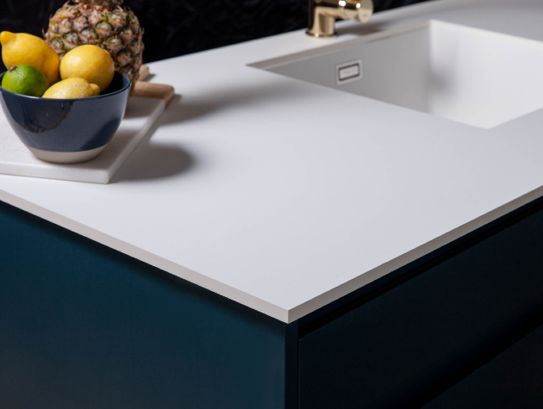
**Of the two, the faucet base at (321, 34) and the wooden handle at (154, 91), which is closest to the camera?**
It's the wooden handle.

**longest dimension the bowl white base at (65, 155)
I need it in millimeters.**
I'd say 85 mm.

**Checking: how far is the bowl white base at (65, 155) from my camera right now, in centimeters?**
Depth: 123.2 cm.

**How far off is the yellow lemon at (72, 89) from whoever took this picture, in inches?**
Approximately 47.5 in.

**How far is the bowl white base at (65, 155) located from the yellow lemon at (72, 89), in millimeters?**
Approximately 83 mm.

